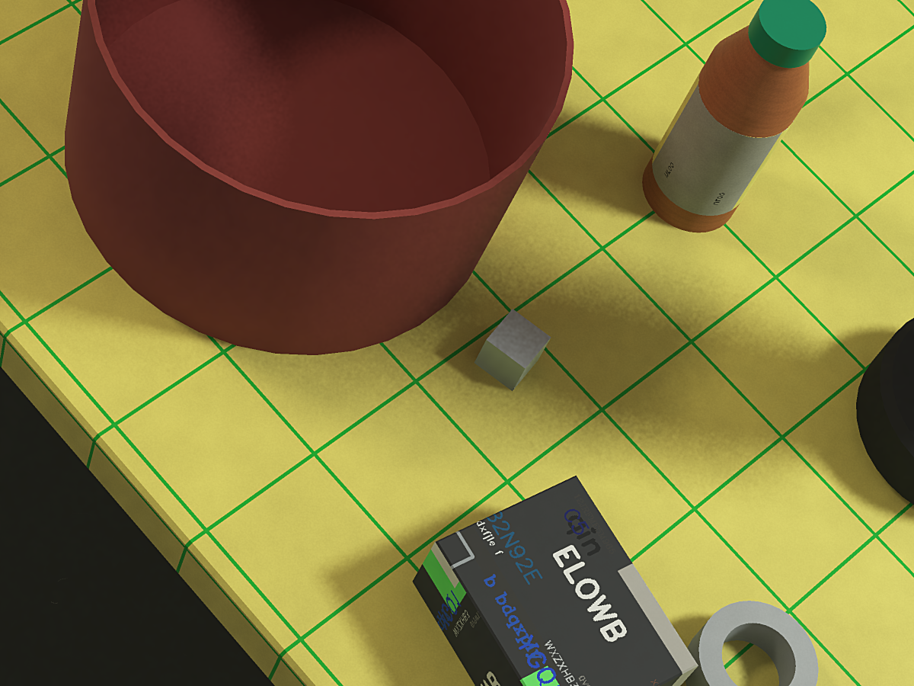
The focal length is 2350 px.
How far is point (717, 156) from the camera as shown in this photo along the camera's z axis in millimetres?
1031

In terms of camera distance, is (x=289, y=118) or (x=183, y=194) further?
(x=289, y=118)

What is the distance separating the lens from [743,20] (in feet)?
3.78

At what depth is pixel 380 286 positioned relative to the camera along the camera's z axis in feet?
3.14

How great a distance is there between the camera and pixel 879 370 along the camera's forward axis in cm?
103.3

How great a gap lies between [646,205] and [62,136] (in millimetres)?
267

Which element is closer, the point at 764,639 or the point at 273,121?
the point at 764,639

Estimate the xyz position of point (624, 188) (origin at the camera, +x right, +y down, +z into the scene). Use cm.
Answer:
(7.7, -7.1, 108.5)

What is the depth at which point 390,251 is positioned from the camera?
931 mm

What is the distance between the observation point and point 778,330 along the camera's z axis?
1067 mm

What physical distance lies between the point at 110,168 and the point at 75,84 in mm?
45

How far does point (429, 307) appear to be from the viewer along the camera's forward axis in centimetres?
100.8

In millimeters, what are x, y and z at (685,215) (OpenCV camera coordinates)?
(104, -58, 1071)

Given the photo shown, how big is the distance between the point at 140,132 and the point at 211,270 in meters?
0.07

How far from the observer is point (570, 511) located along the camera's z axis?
37.28 inches

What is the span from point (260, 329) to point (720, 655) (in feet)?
0.76

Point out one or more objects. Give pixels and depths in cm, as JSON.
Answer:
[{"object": "bottle", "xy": [734, 117], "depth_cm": 100.7}]

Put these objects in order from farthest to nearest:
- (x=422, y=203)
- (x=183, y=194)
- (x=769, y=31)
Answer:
(x=422, y=203) → (x=769, y=31) → (x=183, y=194)
